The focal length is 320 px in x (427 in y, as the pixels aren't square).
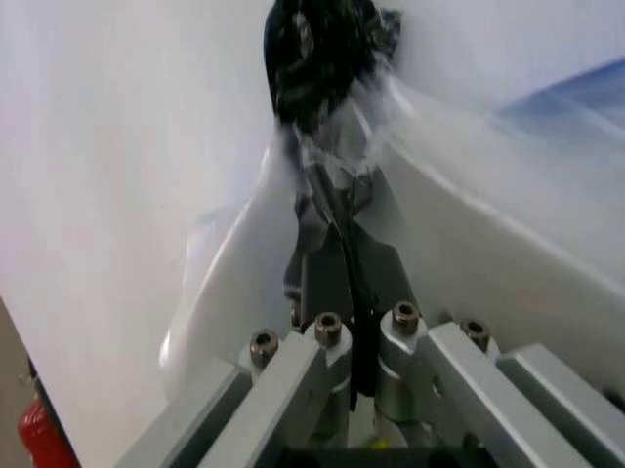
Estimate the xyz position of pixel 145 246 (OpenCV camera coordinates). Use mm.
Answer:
(-182, 8, 351)

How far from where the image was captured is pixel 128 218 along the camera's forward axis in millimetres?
354

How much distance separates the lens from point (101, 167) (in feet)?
1.16

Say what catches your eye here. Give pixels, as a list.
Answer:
- gathered handles (326, 157)

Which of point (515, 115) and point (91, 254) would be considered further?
point (91, 254)

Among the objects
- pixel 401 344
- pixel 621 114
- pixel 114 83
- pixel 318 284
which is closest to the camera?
pixel 401 344

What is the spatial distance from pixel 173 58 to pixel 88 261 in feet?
0.91

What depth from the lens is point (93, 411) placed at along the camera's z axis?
0.55m

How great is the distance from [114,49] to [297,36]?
228 mm

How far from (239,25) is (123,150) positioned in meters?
0.18

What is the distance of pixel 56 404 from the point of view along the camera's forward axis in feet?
2.10

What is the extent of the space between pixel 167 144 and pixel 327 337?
26.4 centimetres

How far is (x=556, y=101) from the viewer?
155 millimetres

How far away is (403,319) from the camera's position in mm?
87

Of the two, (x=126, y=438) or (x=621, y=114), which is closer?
(x=621, y=114)

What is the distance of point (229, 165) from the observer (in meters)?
0.27

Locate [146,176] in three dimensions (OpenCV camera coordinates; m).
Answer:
(-0.165, -0.045, 0.320)

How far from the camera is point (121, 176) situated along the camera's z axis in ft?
1.12
